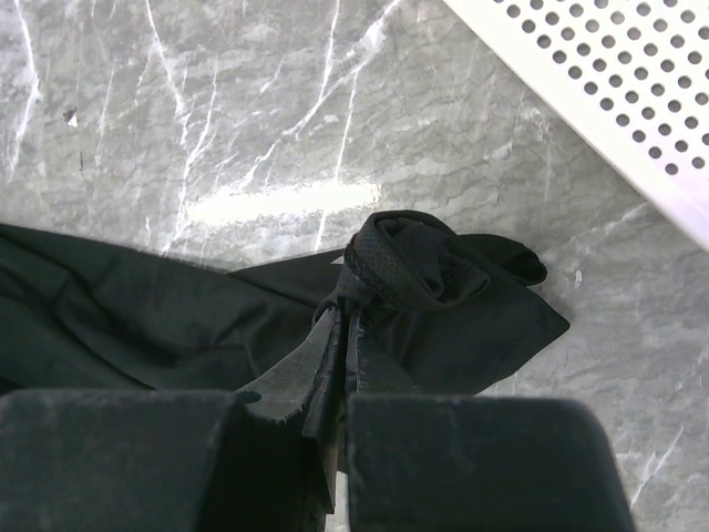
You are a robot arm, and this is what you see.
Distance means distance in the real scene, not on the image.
[request] The spot at column 440, row 169 from the spot at column 84, row 328, distance?
[reply] ~28.2 centimeters.
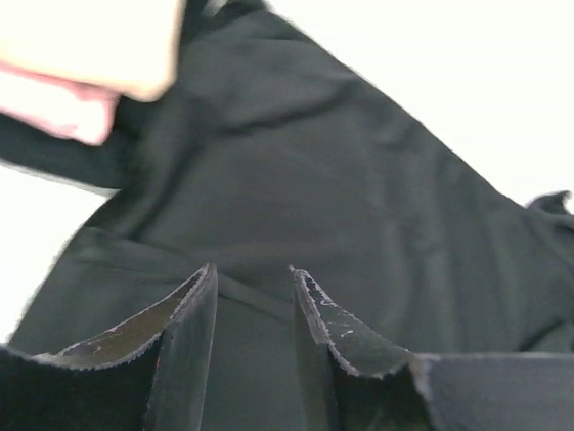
[request] The spot at column 161, row 412 from the spot at column 294, row 372, distance?
[reply] ~24.5 centimeters.
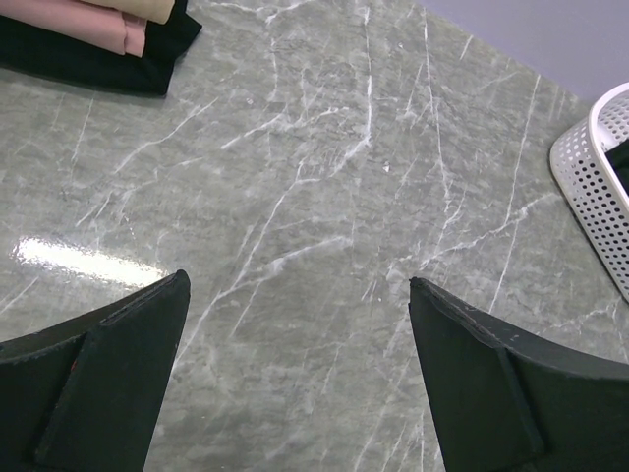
[request] The spot at column 267, row 210 from the spot at column 305, row 199, distance?
[reply] ~4.5 centimeters.
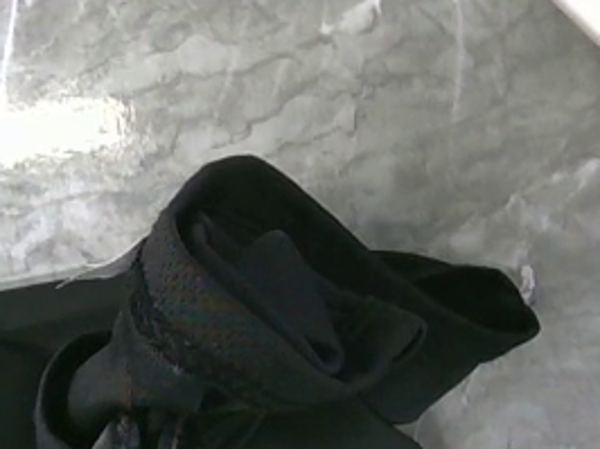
[request] The spot at column 420, row 37 from the spot at column 431, row 249, distance?
[reply] ~5.6 centimeters.
